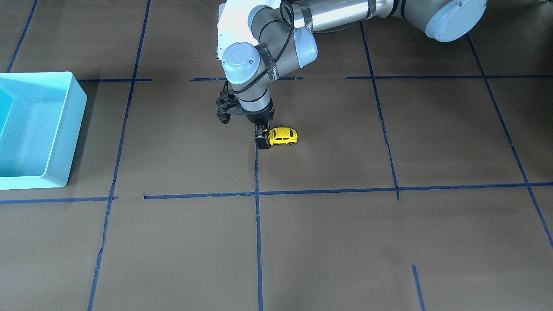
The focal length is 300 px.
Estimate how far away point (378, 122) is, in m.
0.946
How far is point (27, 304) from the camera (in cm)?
70.0
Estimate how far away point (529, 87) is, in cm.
103.2
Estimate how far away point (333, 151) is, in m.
0.896
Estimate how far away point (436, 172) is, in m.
0.883
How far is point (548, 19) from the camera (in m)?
1.187
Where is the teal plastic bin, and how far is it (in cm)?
(42, 114), 90.1 cm
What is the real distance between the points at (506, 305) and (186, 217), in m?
0.844
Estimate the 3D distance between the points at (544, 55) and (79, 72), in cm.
164.1
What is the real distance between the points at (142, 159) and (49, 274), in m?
0.352
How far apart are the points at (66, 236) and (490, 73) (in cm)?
141.9
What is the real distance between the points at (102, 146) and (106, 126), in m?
0.064
